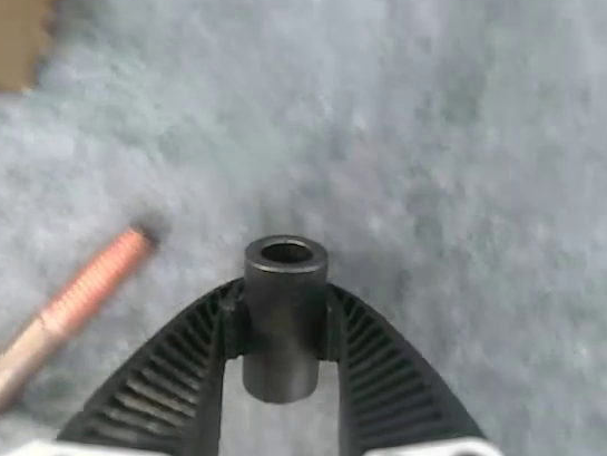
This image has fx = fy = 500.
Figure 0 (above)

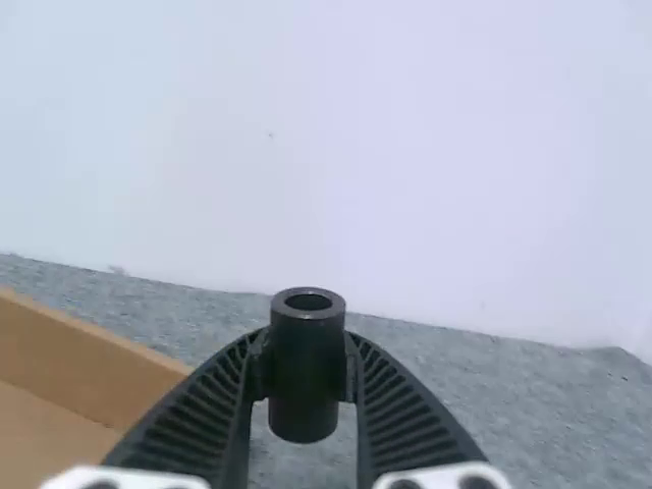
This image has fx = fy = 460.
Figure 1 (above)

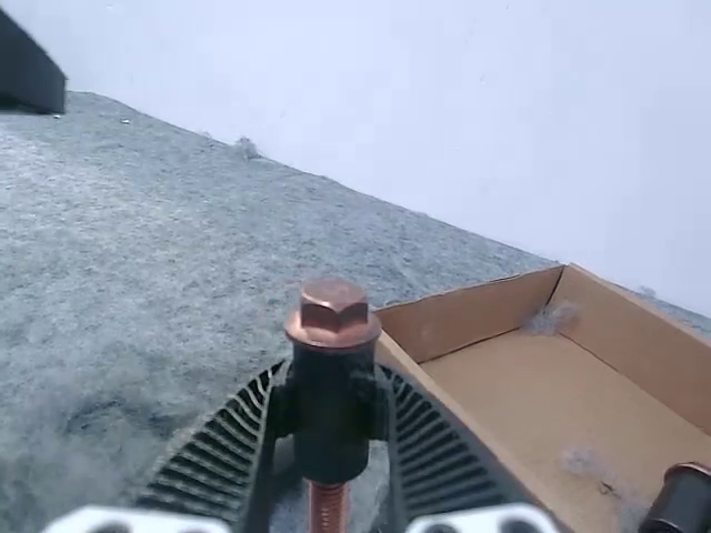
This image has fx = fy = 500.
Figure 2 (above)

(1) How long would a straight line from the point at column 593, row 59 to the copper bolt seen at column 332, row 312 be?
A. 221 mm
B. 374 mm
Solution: B
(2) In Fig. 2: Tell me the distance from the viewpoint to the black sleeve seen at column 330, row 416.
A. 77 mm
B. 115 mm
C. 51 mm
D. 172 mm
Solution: B
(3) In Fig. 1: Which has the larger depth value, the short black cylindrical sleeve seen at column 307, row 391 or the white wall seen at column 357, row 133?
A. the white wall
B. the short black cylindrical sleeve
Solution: A
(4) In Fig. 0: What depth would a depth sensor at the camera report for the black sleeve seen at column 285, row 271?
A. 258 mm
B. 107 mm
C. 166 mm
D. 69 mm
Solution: B
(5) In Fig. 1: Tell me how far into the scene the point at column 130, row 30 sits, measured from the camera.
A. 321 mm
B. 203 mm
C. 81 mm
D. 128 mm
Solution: A
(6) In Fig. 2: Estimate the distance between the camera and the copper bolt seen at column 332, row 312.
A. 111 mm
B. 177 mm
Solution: A
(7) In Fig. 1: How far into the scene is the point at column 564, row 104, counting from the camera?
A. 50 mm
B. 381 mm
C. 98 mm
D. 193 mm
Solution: B
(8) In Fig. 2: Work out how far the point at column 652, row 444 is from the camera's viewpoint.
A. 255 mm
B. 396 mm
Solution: A
